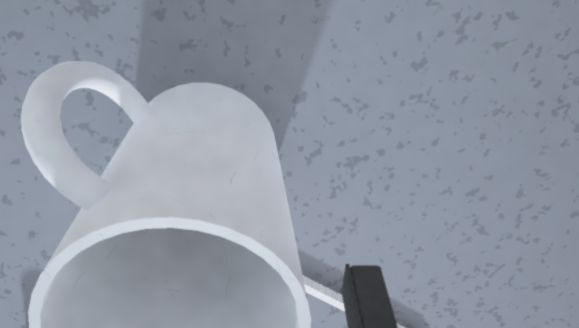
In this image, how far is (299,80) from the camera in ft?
0.67

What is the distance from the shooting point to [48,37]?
18.0 cm

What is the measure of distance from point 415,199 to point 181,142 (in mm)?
154

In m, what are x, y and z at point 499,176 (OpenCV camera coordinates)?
(0.115, 0.006, 0.242)

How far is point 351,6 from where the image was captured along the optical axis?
19.0cm

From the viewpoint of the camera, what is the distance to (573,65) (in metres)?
0.22

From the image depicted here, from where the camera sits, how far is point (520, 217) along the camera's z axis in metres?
0.26

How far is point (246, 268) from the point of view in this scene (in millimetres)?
181

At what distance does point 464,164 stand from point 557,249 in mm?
92

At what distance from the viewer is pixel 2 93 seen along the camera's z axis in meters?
0.19

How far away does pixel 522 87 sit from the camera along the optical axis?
219 millimetres

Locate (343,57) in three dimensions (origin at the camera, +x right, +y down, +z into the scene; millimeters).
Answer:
(26, -52, 201)
